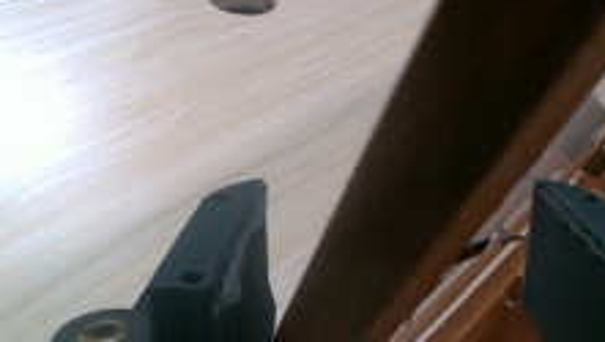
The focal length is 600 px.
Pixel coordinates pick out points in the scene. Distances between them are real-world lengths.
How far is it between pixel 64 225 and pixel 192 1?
23.2cm

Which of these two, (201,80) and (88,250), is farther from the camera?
(201,80)

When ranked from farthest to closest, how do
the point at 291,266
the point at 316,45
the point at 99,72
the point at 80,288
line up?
the point at 316,45
the point at 99,72
the point at 291,266
the point at 80,288

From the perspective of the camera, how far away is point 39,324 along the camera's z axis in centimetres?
22.4

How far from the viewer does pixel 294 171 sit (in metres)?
0.309

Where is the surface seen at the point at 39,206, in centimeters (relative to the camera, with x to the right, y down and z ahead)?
(-11.6, 1.6, 27.0)

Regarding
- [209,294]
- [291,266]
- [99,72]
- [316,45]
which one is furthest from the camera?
[316,45]

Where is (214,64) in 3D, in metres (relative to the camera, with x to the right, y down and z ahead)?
(-0.054, -0.067, 0.380)

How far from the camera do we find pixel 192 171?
300mm

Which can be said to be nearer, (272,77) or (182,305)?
(182,305)

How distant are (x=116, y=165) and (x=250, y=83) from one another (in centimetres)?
10.5

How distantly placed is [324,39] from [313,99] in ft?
0.257

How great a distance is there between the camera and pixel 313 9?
45.7 centimetres

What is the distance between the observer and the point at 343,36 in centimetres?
43.0

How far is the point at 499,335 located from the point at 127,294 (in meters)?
0.149

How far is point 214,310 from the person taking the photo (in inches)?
2.83

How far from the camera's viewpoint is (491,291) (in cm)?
19.4

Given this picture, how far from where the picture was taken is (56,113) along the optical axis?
12.68 inches

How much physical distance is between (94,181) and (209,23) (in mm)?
174

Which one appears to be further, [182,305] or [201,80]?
[201,80]

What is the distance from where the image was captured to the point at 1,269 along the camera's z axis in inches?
9.53

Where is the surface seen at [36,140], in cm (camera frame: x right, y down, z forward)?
(-13.1, -1.5, 30.4)

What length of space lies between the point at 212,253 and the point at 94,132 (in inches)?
10.04
